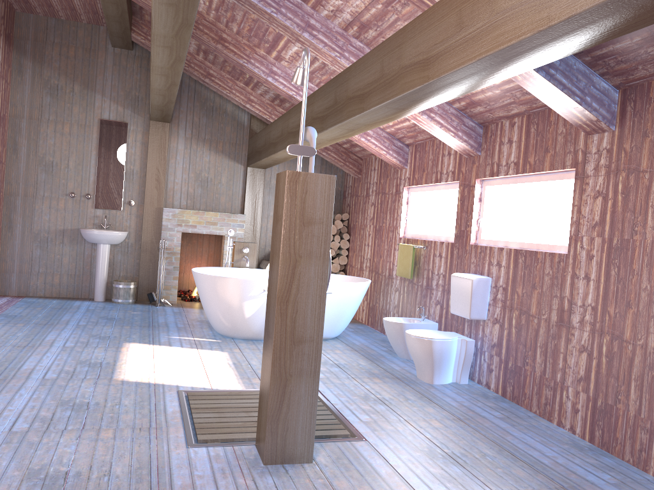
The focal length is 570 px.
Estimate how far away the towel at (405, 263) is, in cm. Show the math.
Endpoints: (407, 244), (404, 277)
True span ≈ 36.4 cm
Span in pixels = sqrt((407 - 404)^2 + (277 - 244)^2) = 33 px
Distance from the camera = focal length * true span / span in pixels = 570 * 36.4 / 33 = 628.7 cm
